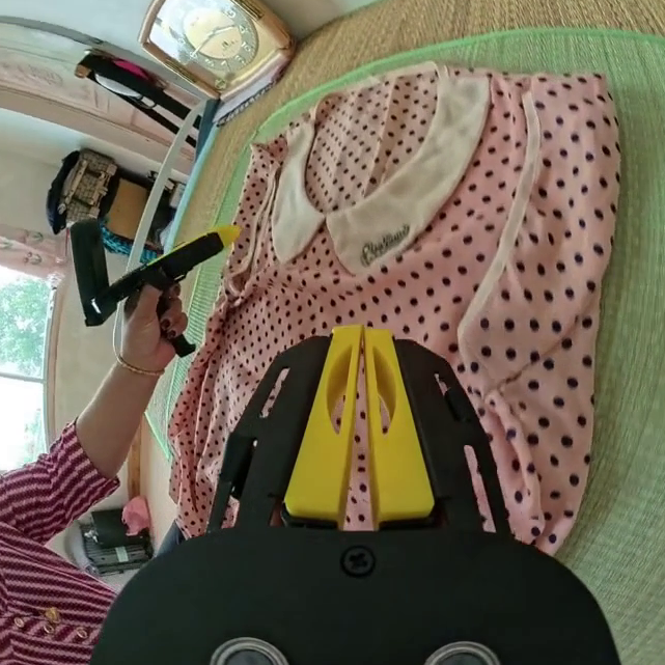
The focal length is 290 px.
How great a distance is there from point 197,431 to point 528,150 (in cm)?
54.4

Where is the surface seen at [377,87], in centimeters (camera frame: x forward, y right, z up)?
(29.4, 5.1, 31.5)

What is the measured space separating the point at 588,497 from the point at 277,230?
427 mm

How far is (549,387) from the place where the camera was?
0.15m

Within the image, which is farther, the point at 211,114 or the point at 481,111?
the point at 211,114

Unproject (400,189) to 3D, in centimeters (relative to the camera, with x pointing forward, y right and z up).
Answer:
(24.8, 6.2, 13.4)

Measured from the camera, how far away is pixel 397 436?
0.07 m

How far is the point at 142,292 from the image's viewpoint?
27.7 cm

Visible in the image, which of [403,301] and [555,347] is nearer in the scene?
[555,347]

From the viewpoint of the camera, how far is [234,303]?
40.4 cm

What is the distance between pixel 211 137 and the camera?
2.464ft

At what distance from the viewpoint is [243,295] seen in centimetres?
38.8

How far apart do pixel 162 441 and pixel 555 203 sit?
0.77 metres

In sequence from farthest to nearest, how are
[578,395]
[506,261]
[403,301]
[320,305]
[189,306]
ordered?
1. [189,306]
2. [320,305]
3. [403,301]
4. [506,261]
5. [578,395]

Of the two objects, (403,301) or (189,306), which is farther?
(189,306)

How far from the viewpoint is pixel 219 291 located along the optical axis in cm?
47.2

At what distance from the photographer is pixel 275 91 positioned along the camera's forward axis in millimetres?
519

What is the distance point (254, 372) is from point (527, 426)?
0.31 m

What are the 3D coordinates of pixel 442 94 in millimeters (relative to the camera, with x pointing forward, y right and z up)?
(227, 108, 246)

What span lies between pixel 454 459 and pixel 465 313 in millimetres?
153

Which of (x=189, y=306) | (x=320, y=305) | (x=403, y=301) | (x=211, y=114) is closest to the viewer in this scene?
(x=403, y=301)

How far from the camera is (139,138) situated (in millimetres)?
1342

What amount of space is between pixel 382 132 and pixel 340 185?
77 millimetres
